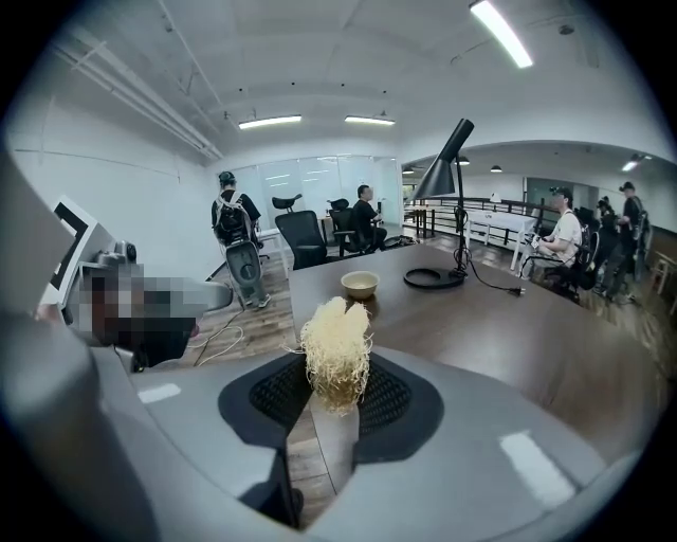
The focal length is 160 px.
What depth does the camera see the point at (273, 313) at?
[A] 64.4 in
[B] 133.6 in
A
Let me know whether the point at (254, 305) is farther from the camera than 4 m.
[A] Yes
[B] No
B
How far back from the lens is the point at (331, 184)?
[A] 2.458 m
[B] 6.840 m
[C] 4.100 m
C
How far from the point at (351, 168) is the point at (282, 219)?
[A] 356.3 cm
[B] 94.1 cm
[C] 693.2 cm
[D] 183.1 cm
A
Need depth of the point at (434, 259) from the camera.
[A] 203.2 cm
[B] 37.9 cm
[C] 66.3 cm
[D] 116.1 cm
C
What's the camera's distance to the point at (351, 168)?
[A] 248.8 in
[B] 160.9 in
B
